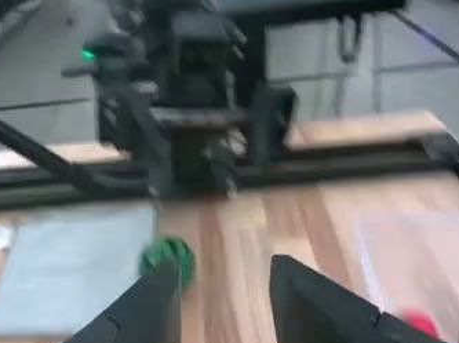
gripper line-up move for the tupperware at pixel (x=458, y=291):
Right: 269 millimeters and down: 196 millimeters.
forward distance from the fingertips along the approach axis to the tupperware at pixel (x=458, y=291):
296 millimeters.
